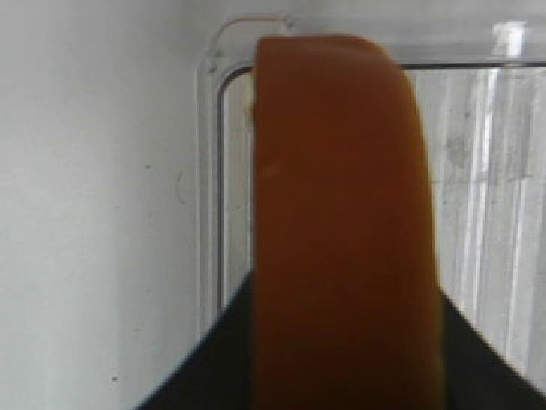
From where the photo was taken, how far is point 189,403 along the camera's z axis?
0.08m

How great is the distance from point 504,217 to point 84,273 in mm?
152

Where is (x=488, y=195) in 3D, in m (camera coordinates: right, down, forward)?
(0.080, -0.003, 0.271)

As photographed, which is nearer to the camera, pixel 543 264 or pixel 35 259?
pixel 35 259

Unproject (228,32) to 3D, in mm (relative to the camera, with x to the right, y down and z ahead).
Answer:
(-15, -56, 235)

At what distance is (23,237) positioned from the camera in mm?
247

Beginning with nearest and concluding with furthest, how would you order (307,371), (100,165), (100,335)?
(307,371)
(100,165)
(100,335)

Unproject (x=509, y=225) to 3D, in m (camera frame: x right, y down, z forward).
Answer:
(0.090, 0.008, 0.277)

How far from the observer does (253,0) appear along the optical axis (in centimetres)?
23.3

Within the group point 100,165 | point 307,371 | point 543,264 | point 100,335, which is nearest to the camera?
point 307,371

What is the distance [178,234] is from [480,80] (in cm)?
11.8

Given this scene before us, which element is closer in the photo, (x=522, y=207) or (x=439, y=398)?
(x=439, y=398)

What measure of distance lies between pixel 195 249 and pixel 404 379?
19.1 centimetres

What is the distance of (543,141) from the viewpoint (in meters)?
0.27

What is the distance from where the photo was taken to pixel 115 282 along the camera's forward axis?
10.14 inches

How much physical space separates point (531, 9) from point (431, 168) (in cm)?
6.7

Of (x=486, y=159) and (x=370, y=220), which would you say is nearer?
(x=370, y=220)

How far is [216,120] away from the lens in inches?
9.63

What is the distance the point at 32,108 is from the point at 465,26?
14.5 centimetres

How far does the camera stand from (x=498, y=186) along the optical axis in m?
0.27

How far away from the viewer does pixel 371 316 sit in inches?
2.78

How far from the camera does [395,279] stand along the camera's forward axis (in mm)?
71
